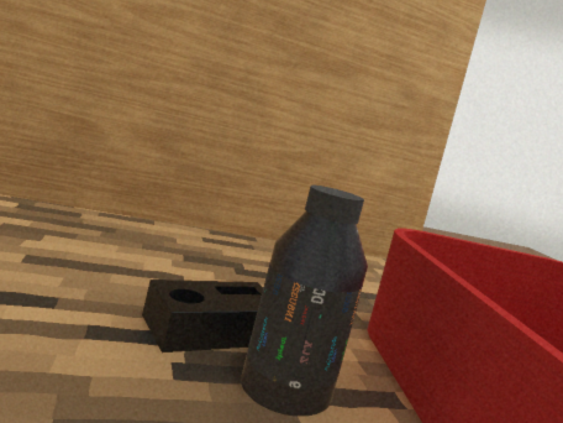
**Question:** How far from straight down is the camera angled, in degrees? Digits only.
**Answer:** 79

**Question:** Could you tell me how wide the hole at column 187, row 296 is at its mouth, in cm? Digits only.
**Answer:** 2

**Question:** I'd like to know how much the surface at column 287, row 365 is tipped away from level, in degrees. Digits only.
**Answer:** 90

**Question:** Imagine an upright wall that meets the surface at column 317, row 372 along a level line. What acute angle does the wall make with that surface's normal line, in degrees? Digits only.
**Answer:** 90

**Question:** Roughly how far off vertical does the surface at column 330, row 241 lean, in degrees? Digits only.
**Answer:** 30

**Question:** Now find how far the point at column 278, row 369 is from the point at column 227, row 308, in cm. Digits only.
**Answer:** 6

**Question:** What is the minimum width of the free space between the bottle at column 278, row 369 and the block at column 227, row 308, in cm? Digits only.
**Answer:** 2

